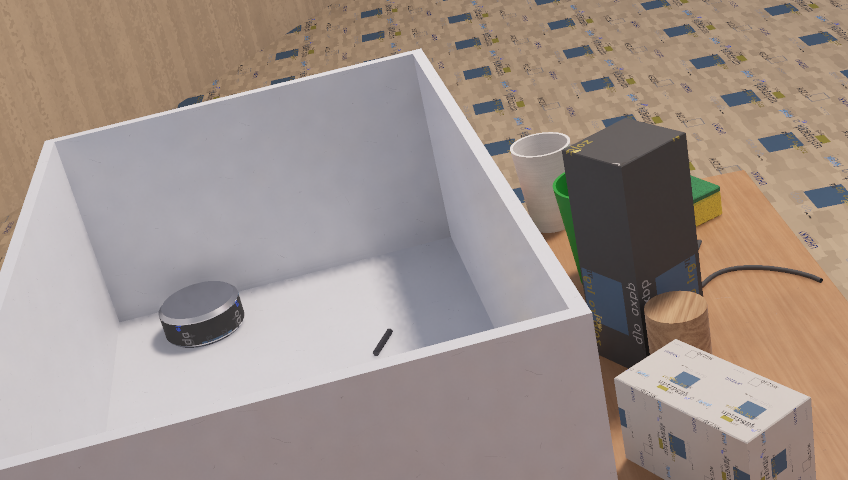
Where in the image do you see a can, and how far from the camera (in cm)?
(201, 314), 120.7 cm

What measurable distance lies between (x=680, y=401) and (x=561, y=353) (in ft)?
0.579

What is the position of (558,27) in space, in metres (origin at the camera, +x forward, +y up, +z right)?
(4.508, 0.807, 0.511)

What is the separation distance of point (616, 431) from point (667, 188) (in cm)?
20.2

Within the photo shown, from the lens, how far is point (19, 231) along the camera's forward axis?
3.311 feet

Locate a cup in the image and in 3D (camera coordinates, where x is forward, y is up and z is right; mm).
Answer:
[540,176], at (1262, 68, 124)

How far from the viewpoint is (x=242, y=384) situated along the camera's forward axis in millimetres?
1137

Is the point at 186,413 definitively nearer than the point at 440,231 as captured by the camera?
Yes

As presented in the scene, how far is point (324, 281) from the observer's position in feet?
4.251

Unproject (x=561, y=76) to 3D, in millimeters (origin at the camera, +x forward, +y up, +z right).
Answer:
(4019, 554, 466)

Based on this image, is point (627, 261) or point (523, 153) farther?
point (523, 153)

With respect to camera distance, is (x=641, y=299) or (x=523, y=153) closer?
(x=641, y=299)

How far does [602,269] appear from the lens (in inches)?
39.71

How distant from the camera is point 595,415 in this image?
2.433ft

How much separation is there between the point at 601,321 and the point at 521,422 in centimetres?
32.5

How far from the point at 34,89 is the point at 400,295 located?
305.6 centimetres

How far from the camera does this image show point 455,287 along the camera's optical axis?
1226 mm

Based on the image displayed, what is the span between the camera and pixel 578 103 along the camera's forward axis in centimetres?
376.6

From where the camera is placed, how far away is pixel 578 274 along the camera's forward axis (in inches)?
47.50
